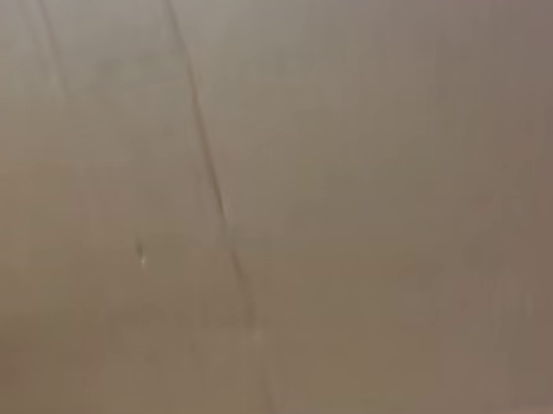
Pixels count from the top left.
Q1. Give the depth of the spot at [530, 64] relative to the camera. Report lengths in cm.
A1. Looks like 57.6 centimeters.

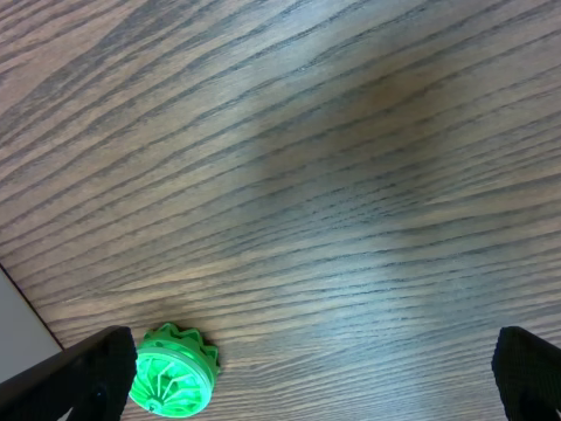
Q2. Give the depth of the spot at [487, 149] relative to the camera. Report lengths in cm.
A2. Looks like 15.2 centimeters.

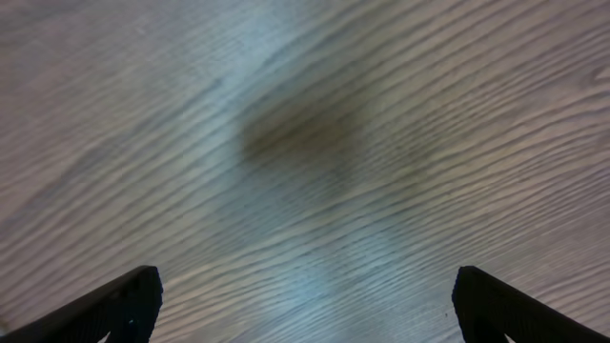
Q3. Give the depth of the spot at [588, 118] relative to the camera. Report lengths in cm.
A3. Looks like 23.0 centimeters.

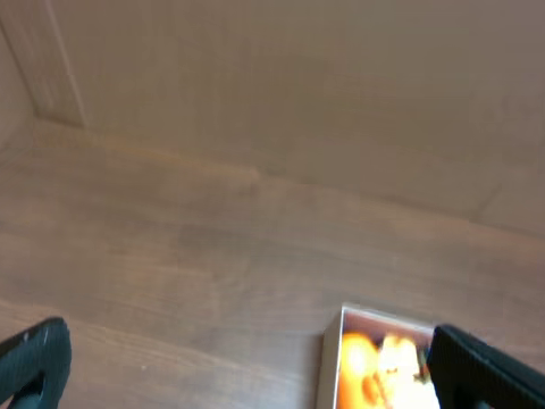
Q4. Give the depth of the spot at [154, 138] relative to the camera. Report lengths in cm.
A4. Looks like 73.4 centimeters.

